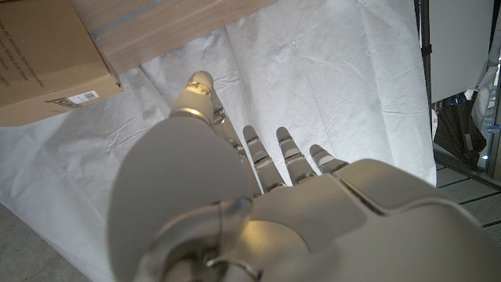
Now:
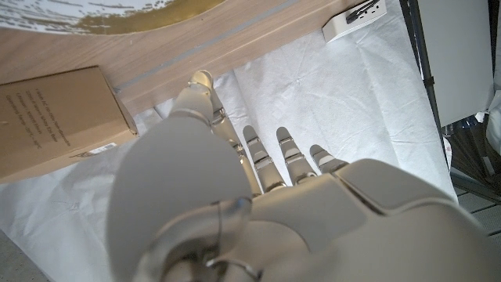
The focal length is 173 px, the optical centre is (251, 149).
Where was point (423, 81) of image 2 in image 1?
[421, 49]
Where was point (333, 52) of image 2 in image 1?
[333, 11]
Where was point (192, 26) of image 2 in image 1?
out of view
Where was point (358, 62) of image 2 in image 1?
[358, 24]
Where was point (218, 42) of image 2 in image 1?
out of view
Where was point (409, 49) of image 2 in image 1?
[412, 12]
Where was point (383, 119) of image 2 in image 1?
[376, 88]
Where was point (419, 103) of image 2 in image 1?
[414, 72]
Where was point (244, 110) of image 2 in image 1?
[237, 74]
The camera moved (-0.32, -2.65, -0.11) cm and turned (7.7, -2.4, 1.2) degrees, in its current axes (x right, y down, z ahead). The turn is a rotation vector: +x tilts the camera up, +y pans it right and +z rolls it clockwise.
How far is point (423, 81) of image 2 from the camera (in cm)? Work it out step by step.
Match in image 1: (421, 49)
Lens distortion: small, but non-square pixels can throw off triangulation
Estimated depth ~ 57.9 cm
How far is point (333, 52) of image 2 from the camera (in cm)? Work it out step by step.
Match in image 1: (333, 11)
Lens distortion: small, but non-square pixels can throw off triangulation
Estimated depth ~ 55.2 cm
